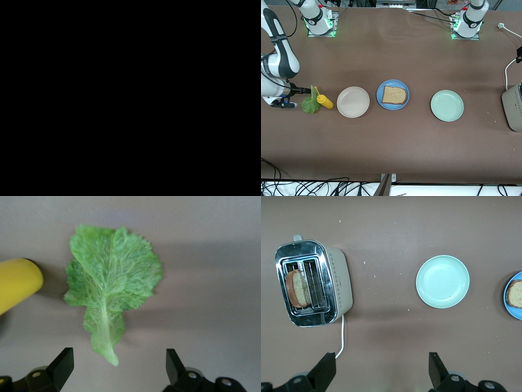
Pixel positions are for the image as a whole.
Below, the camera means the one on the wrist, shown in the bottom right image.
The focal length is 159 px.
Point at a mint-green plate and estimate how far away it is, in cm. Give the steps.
Position in the image: (442, 281)
Endpoints: (415, 281), (469, 281)
Size in pixels = 469 - 415 = 54 px
Actual size: about 20.0 cm
Distance = focal length * actual size / size in pixels = 159 * 20.0 / 54 = 58.9 cm
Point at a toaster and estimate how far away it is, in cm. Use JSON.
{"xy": [339, 288], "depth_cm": 48.9}
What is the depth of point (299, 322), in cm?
46.3
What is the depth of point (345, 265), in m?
0.58
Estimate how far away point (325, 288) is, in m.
0.45
